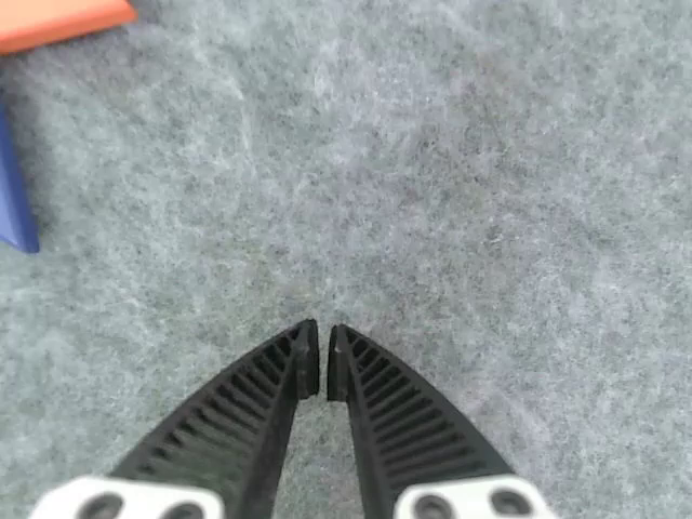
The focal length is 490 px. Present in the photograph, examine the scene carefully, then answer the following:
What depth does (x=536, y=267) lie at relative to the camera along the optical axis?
0.15 meters

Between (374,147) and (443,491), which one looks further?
(374,147)

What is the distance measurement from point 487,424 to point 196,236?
0.324 feet

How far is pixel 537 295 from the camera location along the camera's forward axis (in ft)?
0.49

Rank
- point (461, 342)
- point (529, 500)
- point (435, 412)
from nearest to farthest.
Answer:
point (529, 500), point (435, 412), point (461, 342)

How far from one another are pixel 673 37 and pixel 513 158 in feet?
0.24

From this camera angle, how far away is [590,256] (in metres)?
0.15

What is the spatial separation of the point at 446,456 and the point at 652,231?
11.7 centimetres

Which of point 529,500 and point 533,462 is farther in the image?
point 533,462

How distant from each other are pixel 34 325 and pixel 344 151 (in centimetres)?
9.0

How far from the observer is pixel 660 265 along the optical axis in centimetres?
15.8

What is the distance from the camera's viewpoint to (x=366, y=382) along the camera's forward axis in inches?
4.27

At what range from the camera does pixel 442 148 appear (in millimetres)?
143

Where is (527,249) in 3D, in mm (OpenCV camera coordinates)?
(52, -3, 148)

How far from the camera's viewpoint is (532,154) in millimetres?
149

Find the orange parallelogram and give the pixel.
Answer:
(60, 22)

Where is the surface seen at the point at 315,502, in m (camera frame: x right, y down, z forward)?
(-0.011, 0.066, 0.134)

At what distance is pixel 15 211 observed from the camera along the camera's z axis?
113 mm
